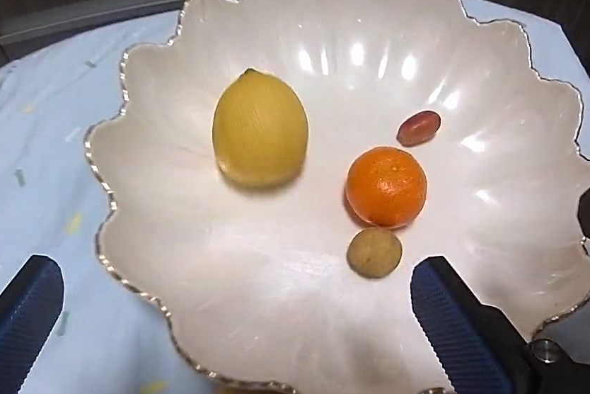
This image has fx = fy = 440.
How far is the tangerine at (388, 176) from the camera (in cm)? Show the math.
Actual span ~ 4.2 cm
Endpoints: (379, 225), (394, 147)
Apparent span = sqrt((394 - 379)**2 + (225 - 147)**2) = 79 px
Depth = focal length * actual span / apparent span = 440 * 4.2 / 79 = 23.4 cm
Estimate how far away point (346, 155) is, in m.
0.27
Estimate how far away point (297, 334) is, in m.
0.20
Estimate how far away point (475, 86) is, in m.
0.26
